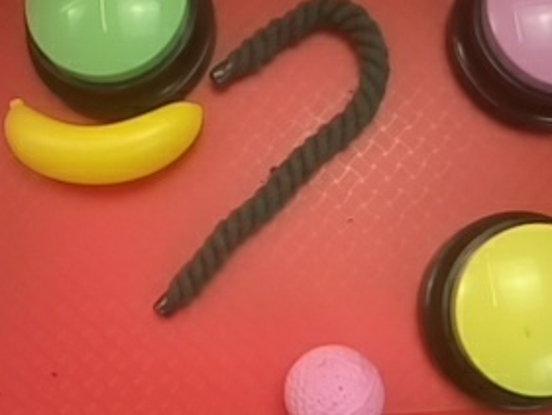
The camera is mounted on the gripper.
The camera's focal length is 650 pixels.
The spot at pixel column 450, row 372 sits 28 cm from the camera.
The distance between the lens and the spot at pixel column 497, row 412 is 28 cm.
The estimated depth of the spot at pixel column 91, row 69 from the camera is 28 cm.
